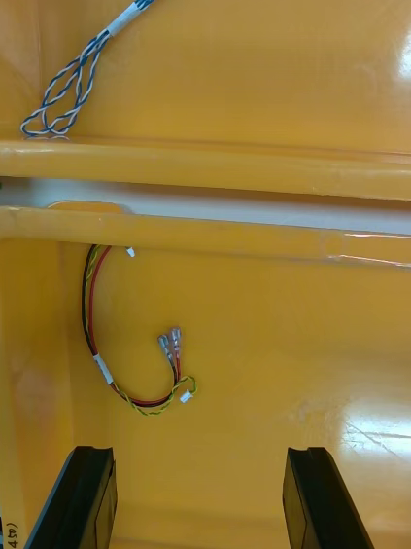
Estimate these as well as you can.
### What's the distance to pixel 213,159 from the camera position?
It's about 16.2 cm away.

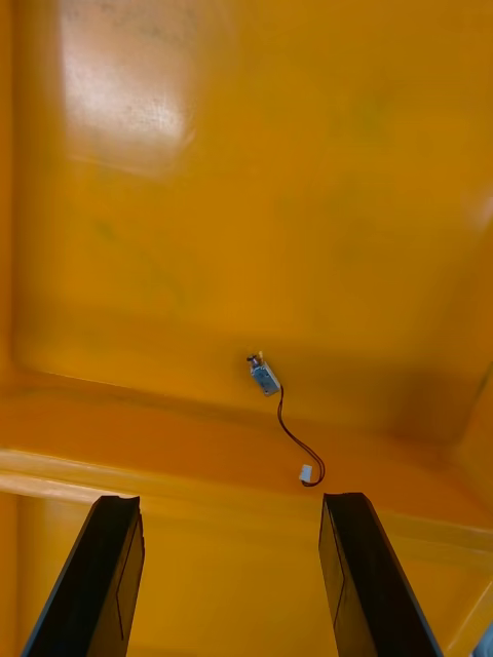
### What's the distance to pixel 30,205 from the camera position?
It's about 22.3 cm away.

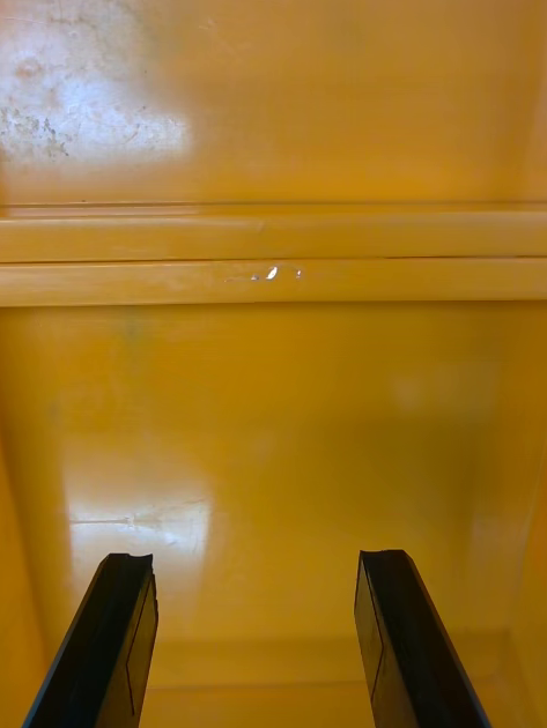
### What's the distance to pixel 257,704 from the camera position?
It's about 29.8 cm away.

